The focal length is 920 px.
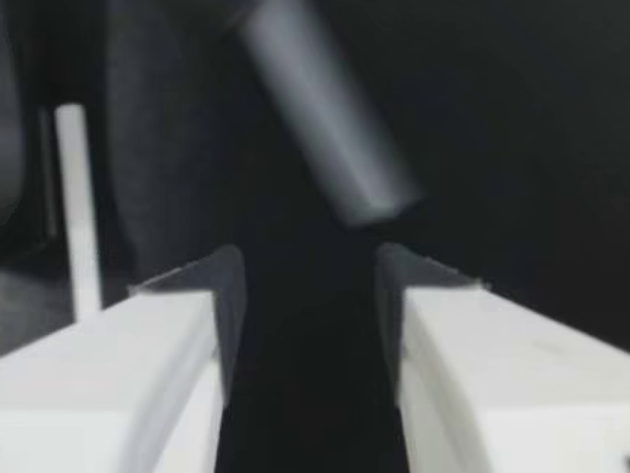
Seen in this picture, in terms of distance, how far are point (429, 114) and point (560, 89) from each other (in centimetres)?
5.1

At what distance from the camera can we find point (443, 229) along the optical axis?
35.7cm

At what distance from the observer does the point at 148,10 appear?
35.6cm

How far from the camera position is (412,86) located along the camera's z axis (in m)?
0.356

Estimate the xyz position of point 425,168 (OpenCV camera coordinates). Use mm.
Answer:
(42, -26, 356)

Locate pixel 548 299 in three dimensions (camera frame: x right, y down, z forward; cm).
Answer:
(9.1, 2.5, 35.7)

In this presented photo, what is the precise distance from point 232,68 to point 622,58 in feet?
0.490

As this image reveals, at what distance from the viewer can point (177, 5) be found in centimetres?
35.6

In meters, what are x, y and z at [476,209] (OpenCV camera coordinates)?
(0.063, -0.011, 0.357)

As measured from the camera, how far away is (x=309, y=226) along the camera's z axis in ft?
1.171

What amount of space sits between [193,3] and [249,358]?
5.47 inches

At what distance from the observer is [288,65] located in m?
0.356

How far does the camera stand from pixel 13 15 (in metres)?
0.327

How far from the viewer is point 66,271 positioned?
35.9 centimetres

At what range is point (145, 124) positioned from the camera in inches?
14.06

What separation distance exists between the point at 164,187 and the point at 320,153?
62 mm

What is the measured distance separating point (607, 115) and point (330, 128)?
107 millimetres

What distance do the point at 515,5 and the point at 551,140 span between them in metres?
0.053
